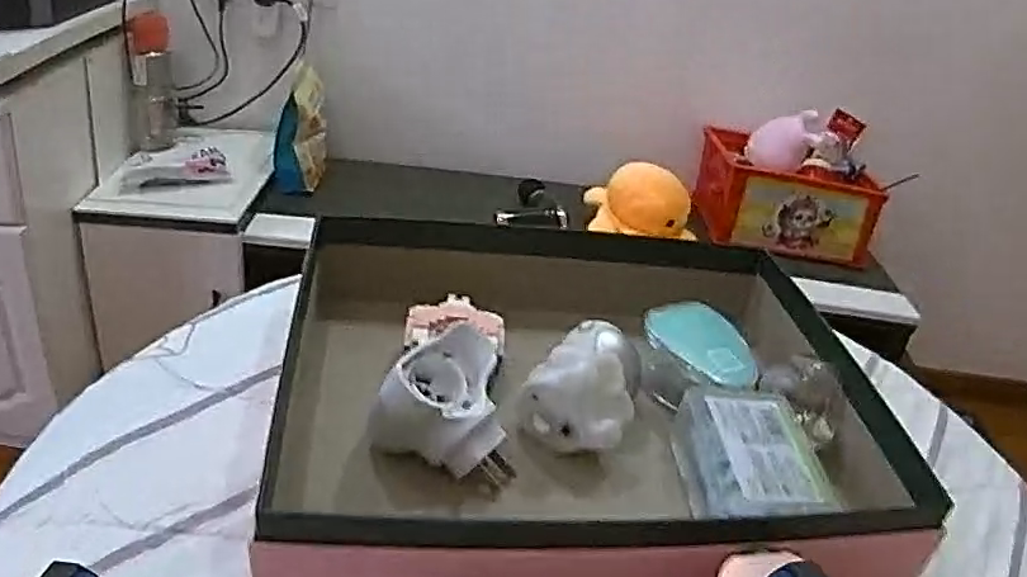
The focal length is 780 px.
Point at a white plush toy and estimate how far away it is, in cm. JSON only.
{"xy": [582, 386], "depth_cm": 34.0}
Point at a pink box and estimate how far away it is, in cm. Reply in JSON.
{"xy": [364, 540], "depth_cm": 25.4}
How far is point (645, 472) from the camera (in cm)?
35.8
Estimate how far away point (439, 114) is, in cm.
145.9
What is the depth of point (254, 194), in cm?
126.3
